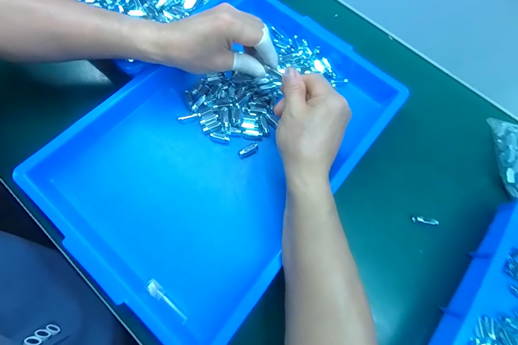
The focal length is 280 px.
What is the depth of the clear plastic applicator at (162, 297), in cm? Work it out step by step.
Edge pixels: (149, 280), (184, 322)
Physical size ≈ 5.8 cm
Size in the image = √((184 - 149)² + (322 - 280)²) = 55 px
Distance = focal length × physical size / size in the image = 280 × 5.8 / 55 = 29.5 cm
